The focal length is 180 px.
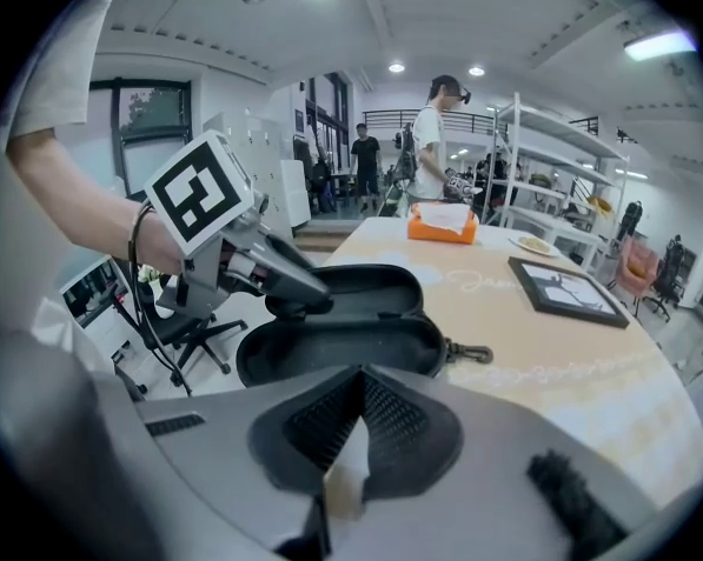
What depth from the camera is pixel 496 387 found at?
4.01 inches

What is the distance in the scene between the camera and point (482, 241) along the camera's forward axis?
14.46 inches

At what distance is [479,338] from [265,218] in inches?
98.67

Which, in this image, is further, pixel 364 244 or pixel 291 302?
pixel 364 244

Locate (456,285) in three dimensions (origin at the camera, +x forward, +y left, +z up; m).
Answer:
(0.226, -0.147, -0.007)

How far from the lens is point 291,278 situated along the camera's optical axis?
0.160m

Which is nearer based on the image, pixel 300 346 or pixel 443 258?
pixel 300 346

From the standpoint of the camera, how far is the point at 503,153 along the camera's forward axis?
1.493m

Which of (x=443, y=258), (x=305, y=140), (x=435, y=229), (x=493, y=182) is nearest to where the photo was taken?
(x=443, y=258)

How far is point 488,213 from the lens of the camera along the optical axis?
1.935 meters

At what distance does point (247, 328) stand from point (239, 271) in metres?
1.374

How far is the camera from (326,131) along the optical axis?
348.6 cm

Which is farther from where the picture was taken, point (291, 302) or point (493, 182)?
point (493, 182)

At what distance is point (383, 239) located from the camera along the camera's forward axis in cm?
39.8

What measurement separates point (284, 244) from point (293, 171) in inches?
111.88

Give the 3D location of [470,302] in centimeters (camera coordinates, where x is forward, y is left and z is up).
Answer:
(19.2, -14.6, -2.8)

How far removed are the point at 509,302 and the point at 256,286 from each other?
0.294m

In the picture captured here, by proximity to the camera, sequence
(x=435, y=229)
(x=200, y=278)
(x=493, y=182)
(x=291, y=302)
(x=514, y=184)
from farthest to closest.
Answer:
(x=493, y=182) → (x=514, y=184) → (x=435, y=229) → (x=291, y=302) → (x=200, y=278)

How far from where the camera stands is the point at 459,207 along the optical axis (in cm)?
33.9

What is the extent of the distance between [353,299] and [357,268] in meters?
0.034

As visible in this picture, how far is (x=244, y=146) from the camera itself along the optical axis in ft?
5.181

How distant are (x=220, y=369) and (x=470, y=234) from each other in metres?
1.441

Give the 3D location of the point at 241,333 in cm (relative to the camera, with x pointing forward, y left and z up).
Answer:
(122.1, 83.4, -40.0)
